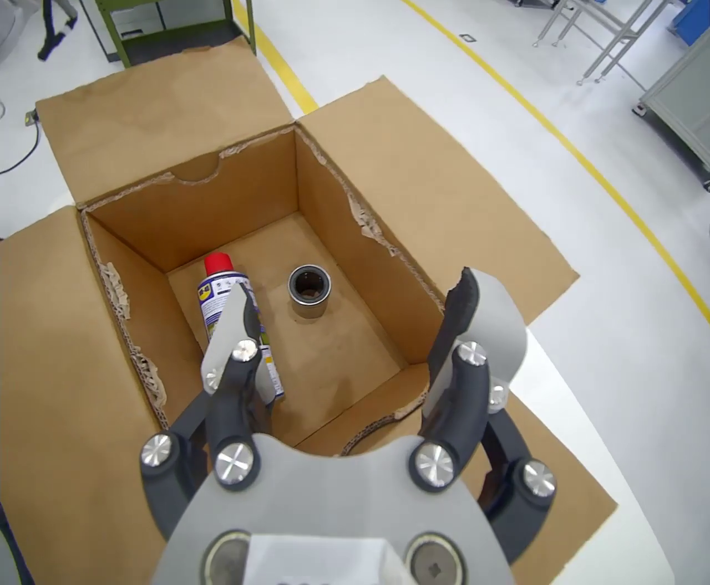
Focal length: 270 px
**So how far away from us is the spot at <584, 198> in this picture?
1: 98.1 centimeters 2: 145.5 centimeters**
2

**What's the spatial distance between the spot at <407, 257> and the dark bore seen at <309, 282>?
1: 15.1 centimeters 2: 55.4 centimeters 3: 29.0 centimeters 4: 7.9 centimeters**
1

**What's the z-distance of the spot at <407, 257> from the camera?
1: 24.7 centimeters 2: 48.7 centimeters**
1

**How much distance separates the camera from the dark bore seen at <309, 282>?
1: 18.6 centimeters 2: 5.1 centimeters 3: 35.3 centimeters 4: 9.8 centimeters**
3

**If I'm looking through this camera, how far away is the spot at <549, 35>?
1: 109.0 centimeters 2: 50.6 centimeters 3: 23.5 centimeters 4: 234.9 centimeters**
4

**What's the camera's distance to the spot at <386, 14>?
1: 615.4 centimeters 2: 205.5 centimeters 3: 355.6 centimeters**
2

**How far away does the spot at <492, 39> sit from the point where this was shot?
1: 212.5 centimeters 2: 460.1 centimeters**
1

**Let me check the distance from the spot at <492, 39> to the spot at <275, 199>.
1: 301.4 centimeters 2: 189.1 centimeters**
1

